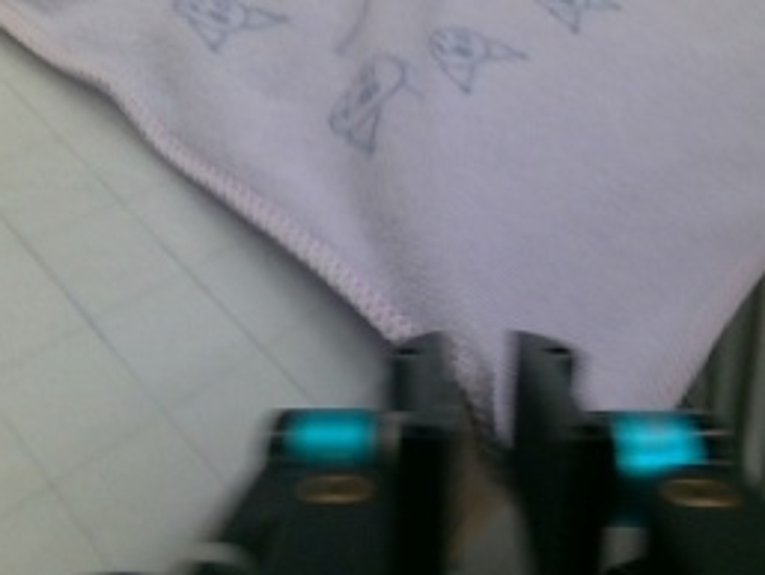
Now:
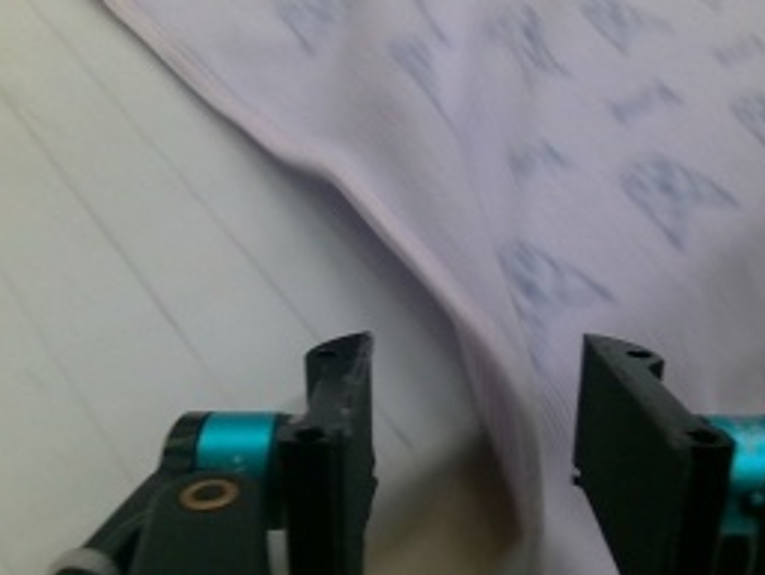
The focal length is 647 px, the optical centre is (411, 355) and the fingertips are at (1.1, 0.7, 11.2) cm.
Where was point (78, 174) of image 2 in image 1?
out of view
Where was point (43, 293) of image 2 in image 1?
out of view
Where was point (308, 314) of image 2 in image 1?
[240, 314]
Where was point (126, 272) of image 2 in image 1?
[48, 284]
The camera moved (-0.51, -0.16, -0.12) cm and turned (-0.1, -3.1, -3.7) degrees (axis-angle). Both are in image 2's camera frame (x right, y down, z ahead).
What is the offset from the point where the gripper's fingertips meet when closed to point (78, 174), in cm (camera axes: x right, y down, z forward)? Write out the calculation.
In image 1: out of view, so can't triangulate
Depth by eye ≈ 13.7 cm
Right of the camera = (x - centre x) × depth / focal length = (78 - 411) × 13.7 / 647 = -7.1 cm
Down from the camera = (y - centre y) × depth / focal length = (174 - 355) × 13.7 / 647 = -3.8 cm
From the fingertips = (right, down, depth) - fingertips = (-7.1, -3.8, 13.7) - (1.1, 0.7, 11.2) = (-8.2, -4.5, 2.5) cm
Between the fingers? no
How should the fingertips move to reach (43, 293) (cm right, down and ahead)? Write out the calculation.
In image 1: out of view, so can't triangulate
Depth by eye ≈ 11.9 cm
Right of the camera = (x - centre x) × depth / focal length = (43 - 411) × 11.9 / 647 = -6.8 cm
Down from the camera = (y - centre y) × depth / focal length = (293 - 355) × 11.9 / 647 = -1.1 cm
From the fingertips = (right, down, depth) - fingertips = (-6.8, -1.1, 11.9) - (1.1, 0.7, 11.2) = (-7.9, -1.8, 0.7) cm
Between the fingers? no
